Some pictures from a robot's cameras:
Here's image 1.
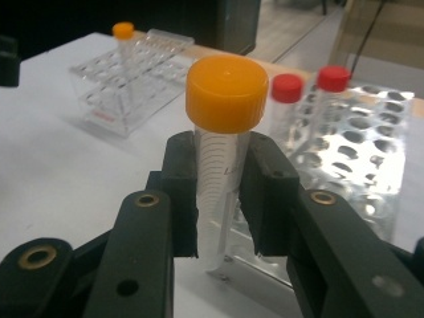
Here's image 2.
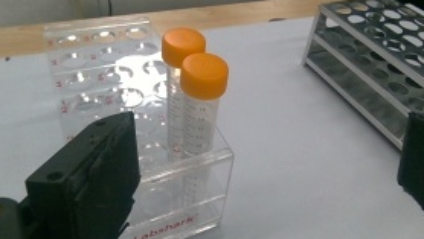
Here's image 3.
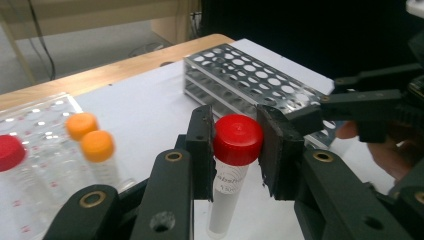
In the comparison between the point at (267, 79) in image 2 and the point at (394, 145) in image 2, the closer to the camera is the point at (394, 145) in image 2.
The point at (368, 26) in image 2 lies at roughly 30.0 centimeters from the camera.
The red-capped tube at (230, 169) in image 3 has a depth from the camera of 10.1 centimeters.
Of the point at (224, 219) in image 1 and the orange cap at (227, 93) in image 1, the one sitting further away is the point at (224, 219) in image 1.
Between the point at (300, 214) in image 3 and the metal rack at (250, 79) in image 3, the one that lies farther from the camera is the metal rack at (250, 79) in image 3.
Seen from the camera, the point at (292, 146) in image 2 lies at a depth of 28.0 centimeters.
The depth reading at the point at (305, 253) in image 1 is 7.5 centimeters.
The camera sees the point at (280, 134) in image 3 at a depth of 8.1 centimeters.
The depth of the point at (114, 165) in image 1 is 31.8 centimeters.
